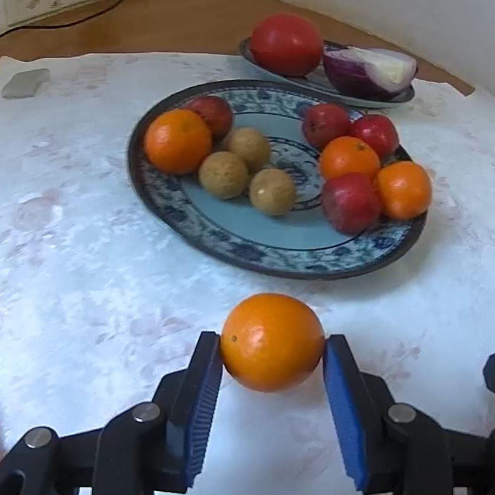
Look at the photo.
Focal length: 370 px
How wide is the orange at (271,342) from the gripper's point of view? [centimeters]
3.3
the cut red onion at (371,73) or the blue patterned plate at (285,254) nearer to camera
blue patterned plate
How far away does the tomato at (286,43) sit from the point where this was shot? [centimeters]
27.2
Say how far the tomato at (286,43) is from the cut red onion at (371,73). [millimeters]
77
